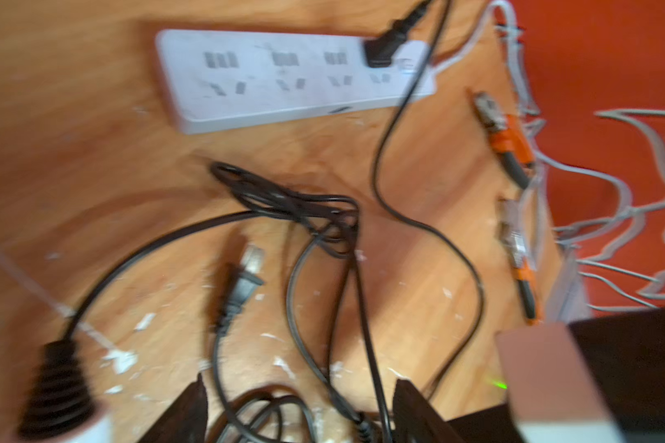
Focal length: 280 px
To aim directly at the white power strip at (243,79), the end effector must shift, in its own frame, up.
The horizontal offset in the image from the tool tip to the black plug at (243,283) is 3.2 centimeters left.
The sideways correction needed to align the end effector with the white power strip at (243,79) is 3.2 centimeters left.
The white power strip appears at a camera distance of 15.9 centimeters.
